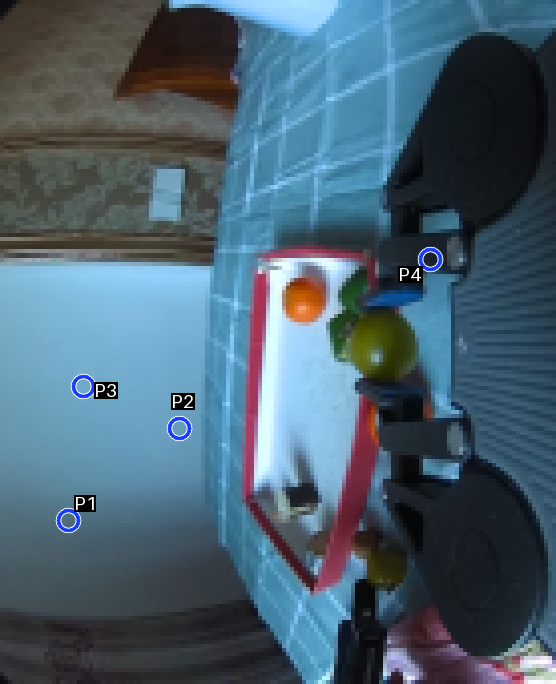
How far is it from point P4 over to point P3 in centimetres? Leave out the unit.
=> 94.5
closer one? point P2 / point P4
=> point P4
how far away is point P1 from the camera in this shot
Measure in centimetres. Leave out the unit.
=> 72.8
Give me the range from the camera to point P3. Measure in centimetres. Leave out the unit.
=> 77.6
